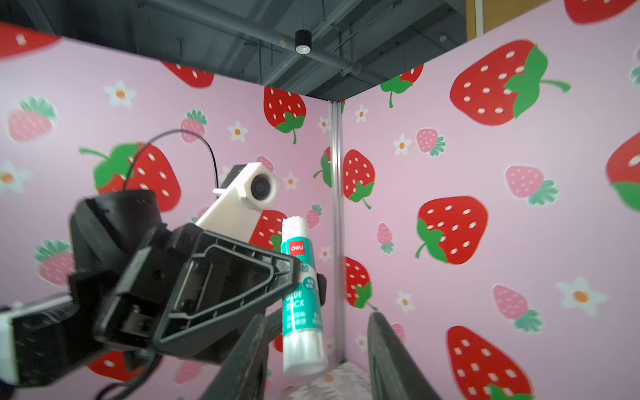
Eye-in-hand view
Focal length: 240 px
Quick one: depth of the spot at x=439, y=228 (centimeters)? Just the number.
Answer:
63.6
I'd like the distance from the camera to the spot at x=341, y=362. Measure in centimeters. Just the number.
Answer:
92.7
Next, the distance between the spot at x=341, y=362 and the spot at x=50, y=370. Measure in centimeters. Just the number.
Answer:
92.3
